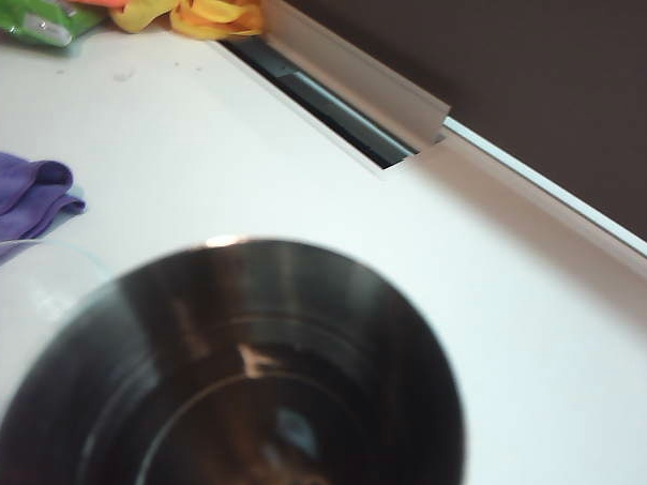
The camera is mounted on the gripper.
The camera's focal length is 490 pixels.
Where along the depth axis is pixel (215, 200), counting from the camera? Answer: 48.9 centimeters
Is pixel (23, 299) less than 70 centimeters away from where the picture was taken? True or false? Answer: True
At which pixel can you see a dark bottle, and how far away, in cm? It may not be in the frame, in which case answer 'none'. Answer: none
